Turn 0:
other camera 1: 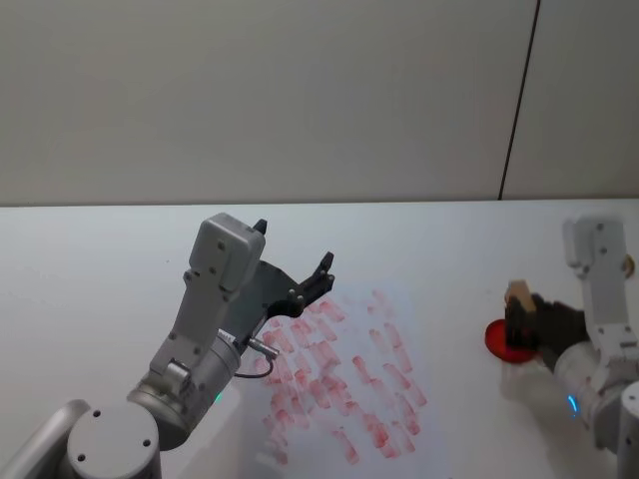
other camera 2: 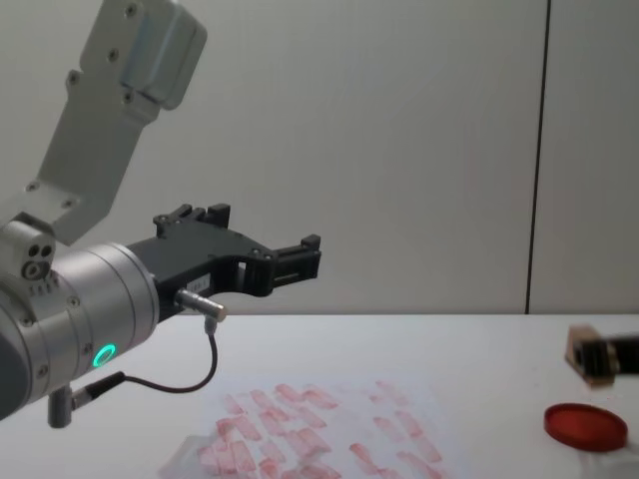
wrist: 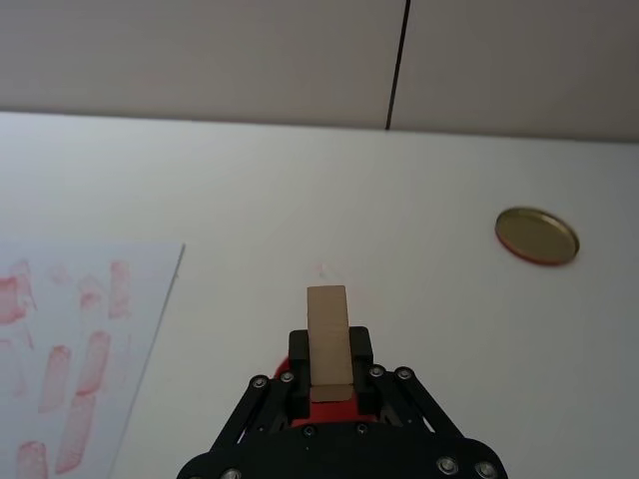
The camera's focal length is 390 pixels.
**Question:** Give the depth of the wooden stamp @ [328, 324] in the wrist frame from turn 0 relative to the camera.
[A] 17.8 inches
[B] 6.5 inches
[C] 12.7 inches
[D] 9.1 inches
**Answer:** B

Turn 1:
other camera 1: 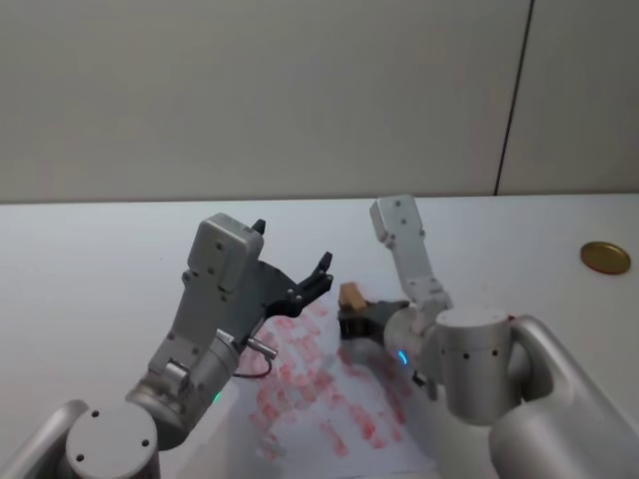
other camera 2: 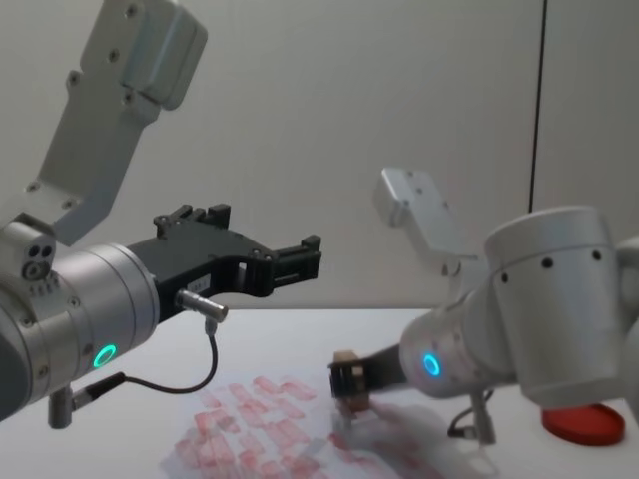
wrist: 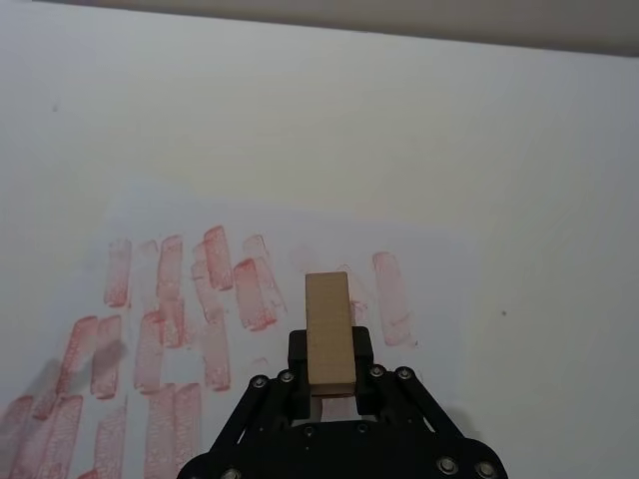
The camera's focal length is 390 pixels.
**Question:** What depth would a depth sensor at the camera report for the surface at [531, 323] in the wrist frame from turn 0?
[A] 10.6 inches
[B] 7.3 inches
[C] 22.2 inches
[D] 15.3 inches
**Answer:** A

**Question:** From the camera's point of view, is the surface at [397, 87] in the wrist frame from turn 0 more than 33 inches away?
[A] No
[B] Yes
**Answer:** A

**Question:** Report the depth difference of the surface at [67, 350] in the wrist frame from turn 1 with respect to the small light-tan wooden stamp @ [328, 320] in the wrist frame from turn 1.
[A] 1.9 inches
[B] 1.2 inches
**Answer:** A

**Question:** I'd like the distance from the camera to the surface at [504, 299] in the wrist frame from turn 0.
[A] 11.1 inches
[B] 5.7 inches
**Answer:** A

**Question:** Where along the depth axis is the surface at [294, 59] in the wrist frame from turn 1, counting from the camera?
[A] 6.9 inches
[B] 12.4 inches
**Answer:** B

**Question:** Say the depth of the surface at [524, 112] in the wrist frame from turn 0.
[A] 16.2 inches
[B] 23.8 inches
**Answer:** A

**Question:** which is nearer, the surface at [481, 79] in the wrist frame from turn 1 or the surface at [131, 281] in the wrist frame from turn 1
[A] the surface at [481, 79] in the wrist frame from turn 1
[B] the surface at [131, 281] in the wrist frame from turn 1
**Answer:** B

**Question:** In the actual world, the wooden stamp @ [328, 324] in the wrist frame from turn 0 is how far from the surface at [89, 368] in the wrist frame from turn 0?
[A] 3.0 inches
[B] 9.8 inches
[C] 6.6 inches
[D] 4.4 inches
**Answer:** C

